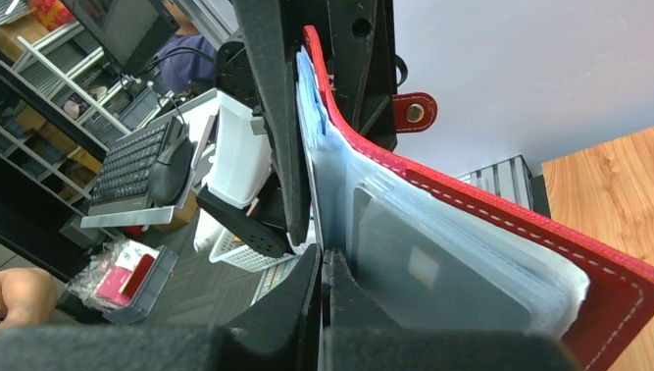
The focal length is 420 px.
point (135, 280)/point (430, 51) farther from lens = point (135, 280)
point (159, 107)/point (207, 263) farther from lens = point (159, 107)
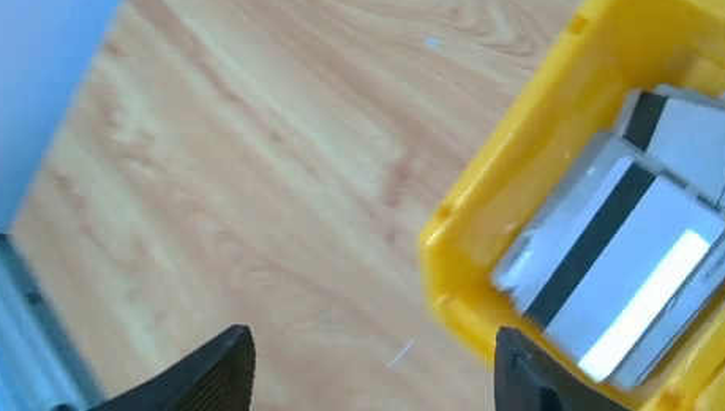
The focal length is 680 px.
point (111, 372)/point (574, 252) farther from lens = point (111, 372)
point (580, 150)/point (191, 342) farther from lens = point (191, 342)
